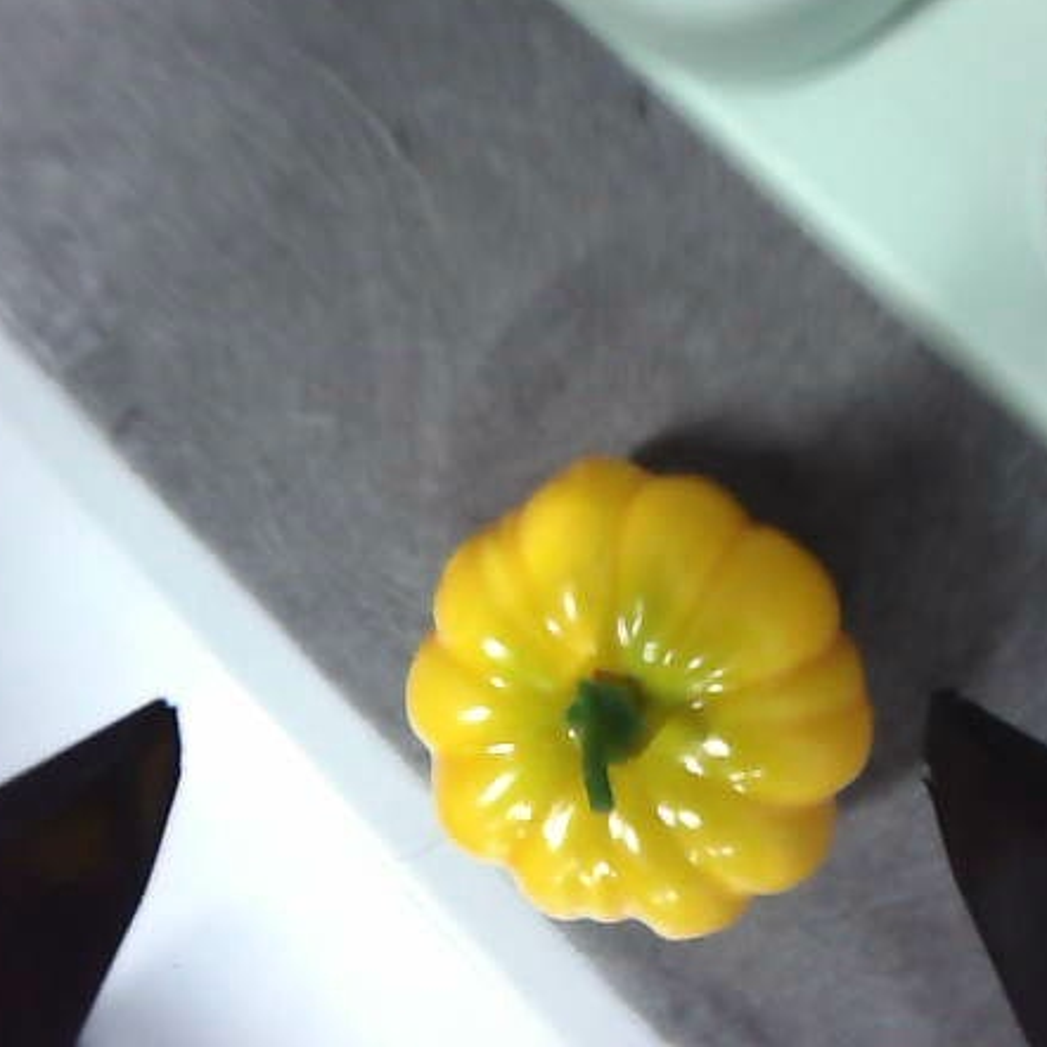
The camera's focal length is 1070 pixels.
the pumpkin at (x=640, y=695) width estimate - 77 mm
